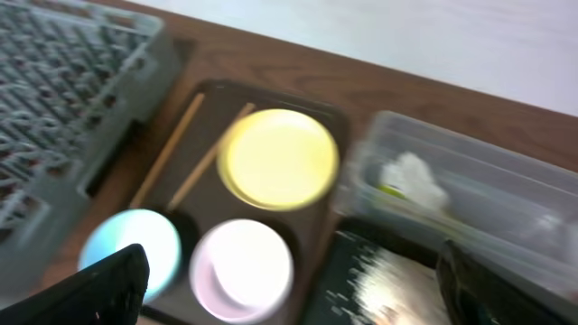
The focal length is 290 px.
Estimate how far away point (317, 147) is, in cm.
48.9
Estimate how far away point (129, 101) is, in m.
0.48
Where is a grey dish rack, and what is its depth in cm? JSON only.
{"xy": [91, 66], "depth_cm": 57.7}
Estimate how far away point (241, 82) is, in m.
0.56
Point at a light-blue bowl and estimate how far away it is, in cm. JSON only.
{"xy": [137, 226], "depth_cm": 40.6}
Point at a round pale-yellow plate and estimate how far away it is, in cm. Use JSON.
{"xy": [277, 161], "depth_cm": 48.2}
